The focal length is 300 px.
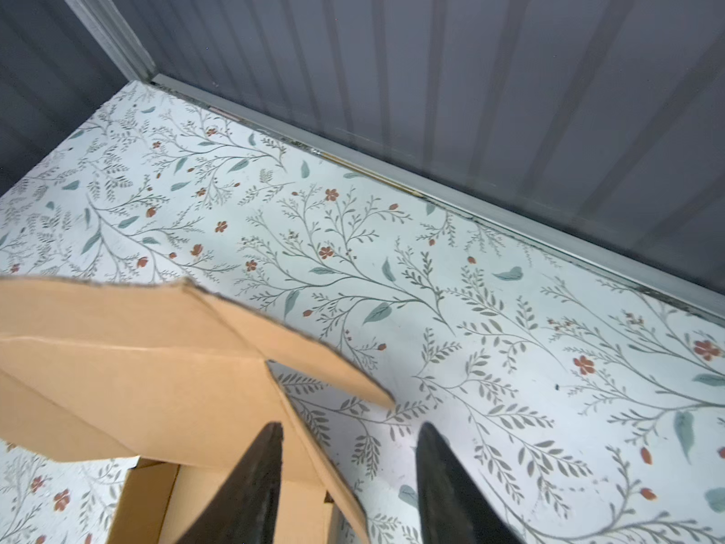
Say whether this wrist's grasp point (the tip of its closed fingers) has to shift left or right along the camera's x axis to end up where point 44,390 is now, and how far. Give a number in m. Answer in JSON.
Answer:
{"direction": "left", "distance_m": 0.157}

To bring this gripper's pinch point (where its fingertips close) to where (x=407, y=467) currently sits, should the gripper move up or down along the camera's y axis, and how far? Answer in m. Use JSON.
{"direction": "down", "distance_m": 0.100}

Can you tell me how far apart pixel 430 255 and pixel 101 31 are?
2.201 feet

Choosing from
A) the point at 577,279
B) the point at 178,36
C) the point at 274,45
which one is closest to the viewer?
the point at 577,279

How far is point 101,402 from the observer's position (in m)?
0.154

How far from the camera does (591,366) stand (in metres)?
0.265

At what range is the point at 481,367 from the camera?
0.276 meters

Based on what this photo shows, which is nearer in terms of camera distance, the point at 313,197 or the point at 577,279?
the point at 577,279

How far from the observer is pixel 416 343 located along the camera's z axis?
29.2cm

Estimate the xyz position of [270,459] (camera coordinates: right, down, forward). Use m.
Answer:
(-0.023, 0.043, 0.075)

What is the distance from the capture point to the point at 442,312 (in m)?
0.300

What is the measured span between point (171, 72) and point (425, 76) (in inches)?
20.87

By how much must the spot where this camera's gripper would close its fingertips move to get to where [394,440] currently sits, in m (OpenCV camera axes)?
(0.030, 0.084, 0.166)

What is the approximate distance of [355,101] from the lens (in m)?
0.349

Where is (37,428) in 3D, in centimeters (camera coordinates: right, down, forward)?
(-18.8, 8.4, 17.0)

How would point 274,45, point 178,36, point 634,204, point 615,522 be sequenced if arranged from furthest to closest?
point 178,36 > point 274,45 > point 634,204 > point 615,522

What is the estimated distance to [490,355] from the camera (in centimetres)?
27.9

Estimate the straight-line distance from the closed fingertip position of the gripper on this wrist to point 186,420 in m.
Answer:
0.113

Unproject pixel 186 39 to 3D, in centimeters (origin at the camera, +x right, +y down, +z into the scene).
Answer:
(-26.4, -32.5, 44.1)

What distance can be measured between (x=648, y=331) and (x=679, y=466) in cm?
9.3

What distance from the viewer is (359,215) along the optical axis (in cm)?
36.0

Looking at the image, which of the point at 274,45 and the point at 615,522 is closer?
the point at 615,522

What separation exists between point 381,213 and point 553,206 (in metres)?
0.176

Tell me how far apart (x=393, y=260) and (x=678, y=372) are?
0.248 m

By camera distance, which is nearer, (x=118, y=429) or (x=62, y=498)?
(x=118, y=429)

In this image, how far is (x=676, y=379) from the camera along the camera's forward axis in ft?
0.831

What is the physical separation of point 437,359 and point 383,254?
115 millimetres
